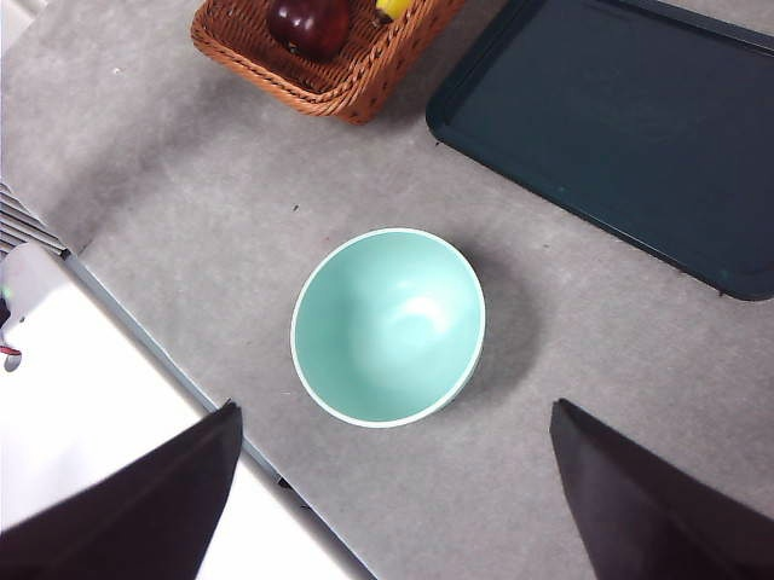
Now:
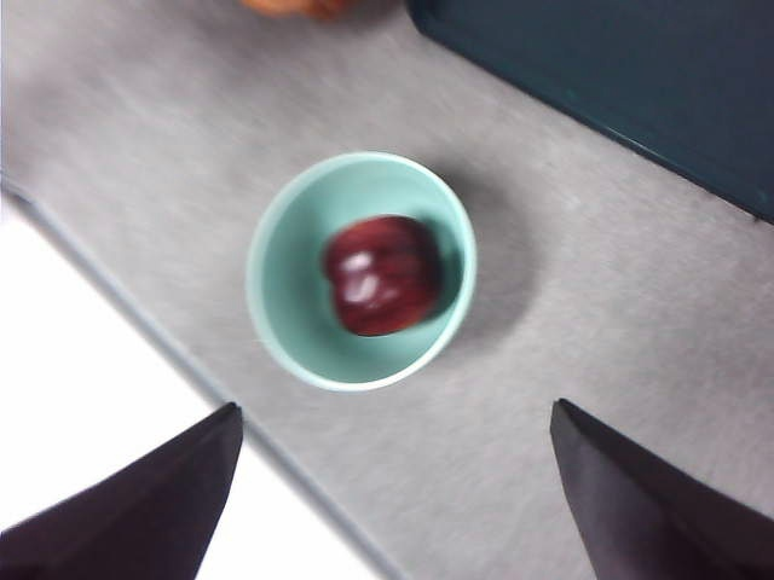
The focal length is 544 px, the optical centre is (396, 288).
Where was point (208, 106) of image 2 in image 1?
[252, 192]
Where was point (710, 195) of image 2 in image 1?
[681, 273]
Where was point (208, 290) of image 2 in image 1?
[241, 348]
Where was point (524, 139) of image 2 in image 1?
[523, 224]
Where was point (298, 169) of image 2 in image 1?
[328, 245]
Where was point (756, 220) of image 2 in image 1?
[721, 294]
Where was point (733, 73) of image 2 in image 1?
[695, 175]
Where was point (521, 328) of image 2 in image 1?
[524, 383]
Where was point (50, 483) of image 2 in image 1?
hidden
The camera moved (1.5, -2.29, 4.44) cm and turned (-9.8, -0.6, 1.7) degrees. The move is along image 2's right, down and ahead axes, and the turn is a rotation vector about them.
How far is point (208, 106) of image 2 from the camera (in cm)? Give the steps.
Same point in image 1: (252, 192)
Lens distortion: small
With the camera's turn undone = (252, 192) rotated by (9.8, 0.6, -1.7) degrees = (247, 97)
Shift in x = 247 - 208 = 39 px
Pixels from centre = 247 - 396 = -149 px
Depth = (focal length * move right - pixels from centre * move ahead) / shift = (544 * 1.5 - (-149) * 4.44) / 39 = (816 - (-661.56)) / 39 = 1477.56 / 39 = 37.9 cm
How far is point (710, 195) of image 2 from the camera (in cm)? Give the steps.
Same point in image 1: (681, 273)
Lens distortion: small
With the camera's turn undone = (681, 273) rotated by (9.8, 0.6, -1.7) degrees = (692, 169)
Shift in y = 169 - 195 = -26 px
Pixels from centre = 169 - 288 = -119 px
Depth = (focal length * move down - pixels from centre * move ahead) / shift = (544 * (-2.29) - (-119) * 4.44) / (-26) = (-1245.76 - (-528.36)) / (-26) = -717.4 / (-26) = 27.6 cm
